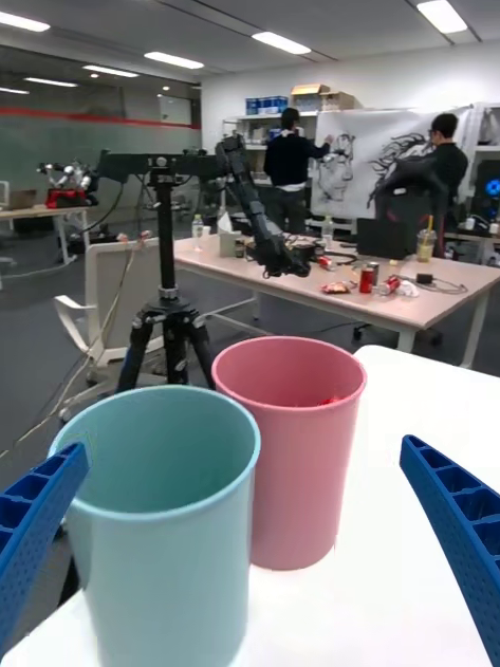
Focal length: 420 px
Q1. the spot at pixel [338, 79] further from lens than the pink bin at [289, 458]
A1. Yes

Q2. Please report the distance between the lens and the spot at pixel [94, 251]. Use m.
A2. 1.723 m or so.

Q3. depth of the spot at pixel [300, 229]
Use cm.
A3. Roughly 489.4 cm.

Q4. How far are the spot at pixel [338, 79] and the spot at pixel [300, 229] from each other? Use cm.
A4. Straight line: 358.3 cm.

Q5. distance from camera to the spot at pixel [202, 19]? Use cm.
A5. Around 511.3 cm.

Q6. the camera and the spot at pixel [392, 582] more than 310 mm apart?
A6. Yes

